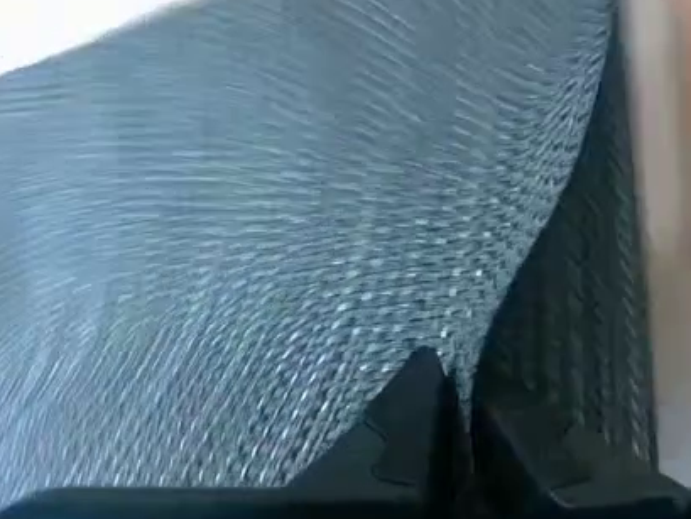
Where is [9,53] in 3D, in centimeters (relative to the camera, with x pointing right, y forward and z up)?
(-17.4, 30.3, 10.7)

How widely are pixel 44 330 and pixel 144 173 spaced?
9.4 centimetres

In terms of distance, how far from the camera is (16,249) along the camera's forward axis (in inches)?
11.28

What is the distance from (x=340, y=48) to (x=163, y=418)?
0.490 ft

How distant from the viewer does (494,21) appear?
0.167m

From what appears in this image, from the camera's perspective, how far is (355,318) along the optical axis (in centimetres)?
17.4

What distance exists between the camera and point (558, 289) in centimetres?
14.7

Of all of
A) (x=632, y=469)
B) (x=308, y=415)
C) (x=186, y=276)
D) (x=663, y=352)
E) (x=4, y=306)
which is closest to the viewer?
(x=632, y=469)

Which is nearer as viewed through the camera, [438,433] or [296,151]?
[438,433]

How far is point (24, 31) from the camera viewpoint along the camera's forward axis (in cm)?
29.6

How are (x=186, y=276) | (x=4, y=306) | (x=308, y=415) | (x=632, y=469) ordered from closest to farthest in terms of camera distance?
(x=632, y=469), (x=308, y=415), (x=186, y=276), (x=4, y=306)

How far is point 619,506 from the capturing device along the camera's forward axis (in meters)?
0.040

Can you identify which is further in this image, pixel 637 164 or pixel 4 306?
pixel 4 306

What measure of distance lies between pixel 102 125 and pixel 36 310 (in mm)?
94

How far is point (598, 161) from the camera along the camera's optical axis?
0.148 metres

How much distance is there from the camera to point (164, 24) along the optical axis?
240 millimetres

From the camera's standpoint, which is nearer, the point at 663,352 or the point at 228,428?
the point at 663,352

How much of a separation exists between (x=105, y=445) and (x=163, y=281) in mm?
69

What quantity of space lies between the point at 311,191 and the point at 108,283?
108 mm

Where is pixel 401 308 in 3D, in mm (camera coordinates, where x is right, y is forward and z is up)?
(17, 167, -15)

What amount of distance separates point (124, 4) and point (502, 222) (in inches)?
7.96

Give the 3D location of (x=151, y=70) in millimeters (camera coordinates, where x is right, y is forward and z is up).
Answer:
(-81, 242, 80)

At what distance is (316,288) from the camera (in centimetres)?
18.4
